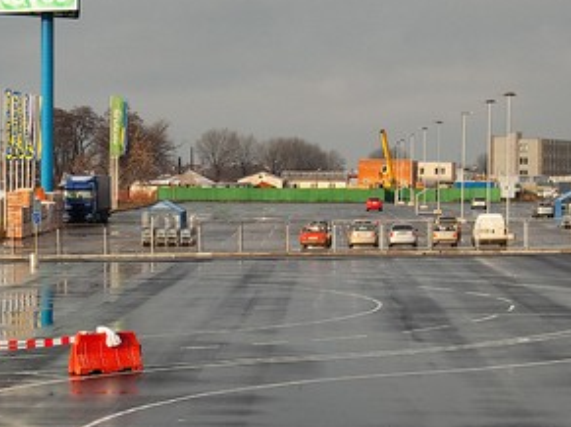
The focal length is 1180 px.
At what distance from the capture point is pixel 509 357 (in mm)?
28719

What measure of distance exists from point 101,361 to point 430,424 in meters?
8.57

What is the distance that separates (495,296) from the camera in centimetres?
4359

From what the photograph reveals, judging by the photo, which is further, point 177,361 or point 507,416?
point 177,361

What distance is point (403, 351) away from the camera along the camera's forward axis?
2974 centimetres

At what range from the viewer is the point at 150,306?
133 ft

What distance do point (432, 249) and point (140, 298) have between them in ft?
102

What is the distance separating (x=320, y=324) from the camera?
1392 inches

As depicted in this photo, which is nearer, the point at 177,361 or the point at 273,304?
the point at 177,361

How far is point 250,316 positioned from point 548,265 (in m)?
26.1

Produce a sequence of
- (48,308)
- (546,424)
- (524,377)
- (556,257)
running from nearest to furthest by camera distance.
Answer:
(546,424) < (524,377) < (48,308) < (556,257)

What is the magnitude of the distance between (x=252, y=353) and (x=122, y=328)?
21.2 ft

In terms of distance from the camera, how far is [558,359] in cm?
2837

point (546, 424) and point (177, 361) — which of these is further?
point (177, 361)

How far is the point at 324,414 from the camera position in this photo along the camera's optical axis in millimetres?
21578

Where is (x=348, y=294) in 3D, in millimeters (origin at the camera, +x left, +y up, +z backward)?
(-2343, -3064, -44626)

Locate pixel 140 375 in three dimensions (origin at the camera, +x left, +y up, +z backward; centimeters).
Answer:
(321, -359, -2599)

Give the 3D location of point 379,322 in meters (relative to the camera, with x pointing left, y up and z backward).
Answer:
(-2.84, -3.30, -36.01)

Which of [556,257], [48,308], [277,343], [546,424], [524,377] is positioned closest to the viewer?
[546,424]

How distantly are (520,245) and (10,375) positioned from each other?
5617 centimetres

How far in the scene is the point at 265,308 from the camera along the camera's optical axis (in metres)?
39.9

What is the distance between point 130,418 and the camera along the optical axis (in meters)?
21.1

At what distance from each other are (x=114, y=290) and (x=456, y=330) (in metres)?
16.7
